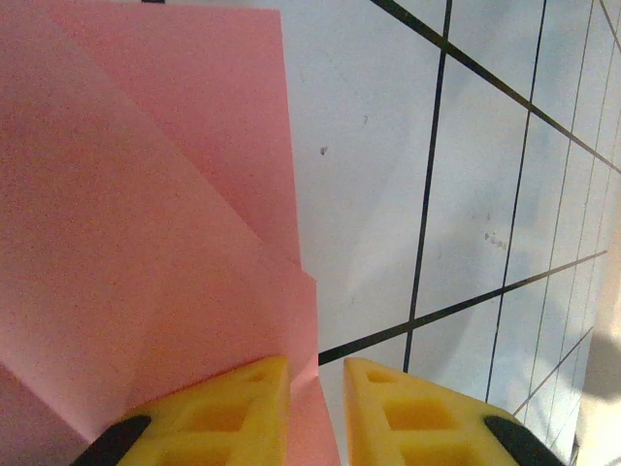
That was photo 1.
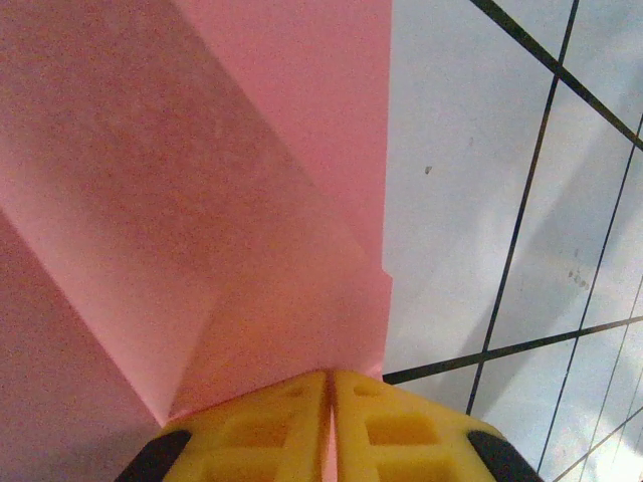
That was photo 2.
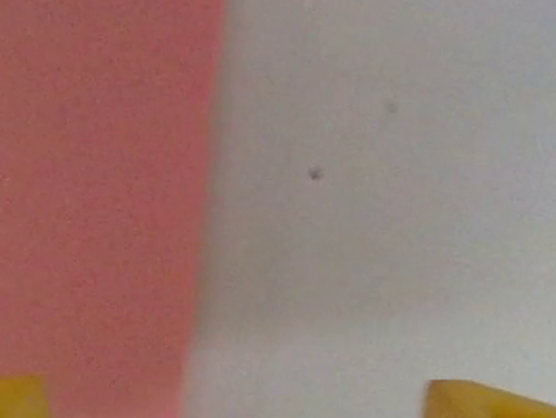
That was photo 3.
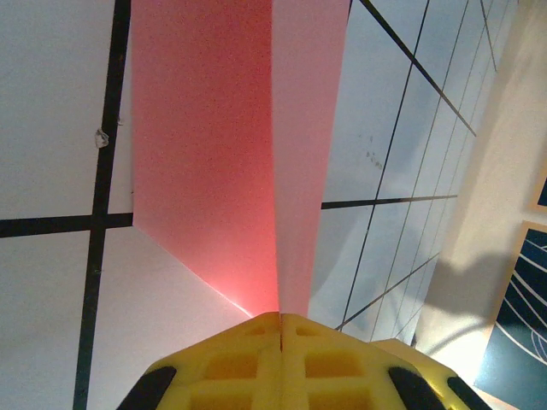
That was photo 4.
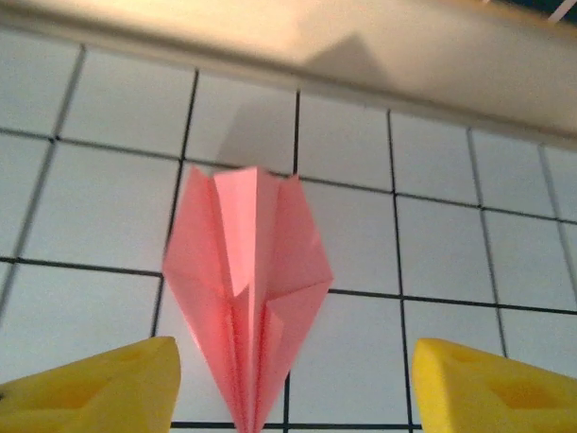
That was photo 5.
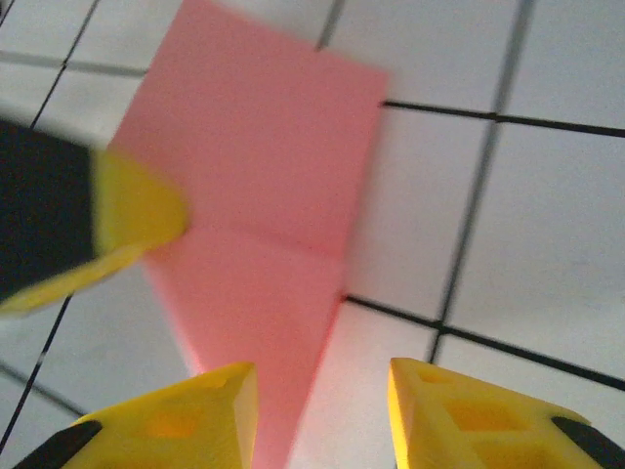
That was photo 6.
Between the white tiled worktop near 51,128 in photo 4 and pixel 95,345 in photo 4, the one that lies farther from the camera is pixel 95,345 in photo 4.
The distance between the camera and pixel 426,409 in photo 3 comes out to 10 cm.
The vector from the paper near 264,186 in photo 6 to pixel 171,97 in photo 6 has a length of 5 cm.
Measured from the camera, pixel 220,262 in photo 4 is 12 cm away.
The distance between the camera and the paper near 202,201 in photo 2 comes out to 7 cm.
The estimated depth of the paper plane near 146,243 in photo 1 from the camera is 6 cm.
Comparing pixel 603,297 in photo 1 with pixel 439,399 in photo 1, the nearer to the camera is pixel 439,399 in photo 1.
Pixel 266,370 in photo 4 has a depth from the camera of 6 cm.
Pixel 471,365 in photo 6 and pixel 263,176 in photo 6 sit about 12 cm from each other.
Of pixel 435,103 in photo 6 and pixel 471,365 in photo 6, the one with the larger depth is pixel 435,103 in photo 6.
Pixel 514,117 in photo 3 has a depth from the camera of 15 cm.
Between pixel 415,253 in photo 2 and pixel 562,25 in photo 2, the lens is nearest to pixel 415,253 in photo 2.
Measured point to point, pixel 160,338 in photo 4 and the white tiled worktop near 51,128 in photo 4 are 8 cm apart.
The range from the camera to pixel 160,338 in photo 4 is 11 cm.
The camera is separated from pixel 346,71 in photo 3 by 14 cm.
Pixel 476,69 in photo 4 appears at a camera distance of 40 cm.
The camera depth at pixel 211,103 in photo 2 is 6 cm.
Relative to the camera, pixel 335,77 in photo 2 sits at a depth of 8 cm.
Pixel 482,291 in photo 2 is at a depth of 13 cm.
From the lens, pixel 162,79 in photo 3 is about 14 cm away.
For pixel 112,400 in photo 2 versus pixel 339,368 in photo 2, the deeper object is pixel 339,368 in photo 2.
